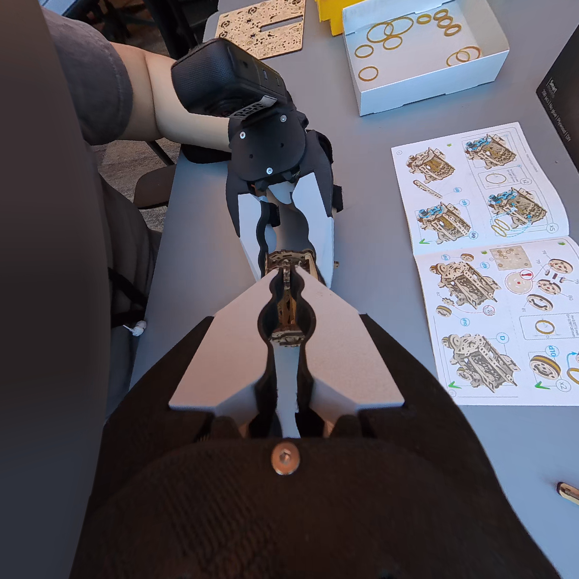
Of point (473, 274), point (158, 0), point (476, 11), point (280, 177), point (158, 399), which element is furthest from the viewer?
point (158, 0)

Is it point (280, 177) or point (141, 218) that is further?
point (141, 218)

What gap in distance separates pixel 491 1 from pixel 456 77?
17.9 centimetres

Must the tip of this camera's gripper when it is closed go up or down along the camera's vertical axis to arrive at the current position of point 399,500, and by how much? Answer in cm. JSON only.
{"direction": "down", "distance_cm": 5.2}

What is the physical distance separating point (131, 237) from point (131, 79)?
201 mm

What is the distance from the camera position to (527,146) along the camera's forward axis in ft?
0.905

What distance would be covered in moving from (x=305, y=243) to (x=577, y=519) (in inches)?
12.91

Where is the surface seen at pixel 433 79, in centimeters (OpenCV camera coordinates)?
(17.9, -26.2, 30.3)

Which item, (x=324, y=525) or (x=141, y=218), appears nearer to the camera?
(x=324, y=525)

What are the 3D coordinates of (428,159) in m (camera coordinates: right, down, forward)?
(0.172, -0.161, 0.300)

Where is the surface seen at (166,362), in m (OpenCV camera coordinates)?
(-0.038, 0.023, 0.076)

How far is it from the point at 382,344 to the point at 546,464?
0.242m

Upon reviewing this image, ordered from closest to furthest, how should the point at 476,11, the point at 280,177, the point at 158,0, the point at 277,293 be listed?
the point at 277,293
the point at 280,177
the point at 476,11
the point at 158,0

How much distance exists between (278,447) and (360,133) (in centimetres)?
39.1

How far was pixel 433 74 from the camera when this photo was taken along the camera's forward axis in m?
0.298

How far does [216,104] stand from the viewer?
152 millimetres

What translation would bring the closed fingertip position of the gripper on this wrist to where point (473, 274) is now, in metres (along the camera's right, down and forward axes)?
(0.188, -0.002, 0.092)

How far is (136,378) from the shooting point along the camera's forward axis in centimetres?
30.4

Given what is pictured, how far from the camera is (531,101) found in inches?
11.46

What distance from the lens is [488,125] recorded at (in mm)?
295

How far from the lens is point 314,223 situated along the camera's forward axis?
21.3cm

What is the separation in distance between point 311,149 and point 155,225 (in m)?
1.390

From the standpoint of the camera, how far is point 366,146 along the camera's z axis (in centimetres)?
32.8

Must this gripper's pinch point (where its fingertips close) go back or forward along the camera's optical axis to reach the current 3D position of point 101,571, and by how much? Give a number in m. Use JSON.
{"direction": "back", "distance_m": 0.116}

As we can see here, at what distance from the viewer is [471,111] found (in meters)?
0.306

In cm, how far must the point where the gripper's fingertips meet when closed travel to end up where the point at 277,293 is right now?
3.0

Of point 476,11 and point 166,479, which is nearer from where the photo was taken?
point 166,479
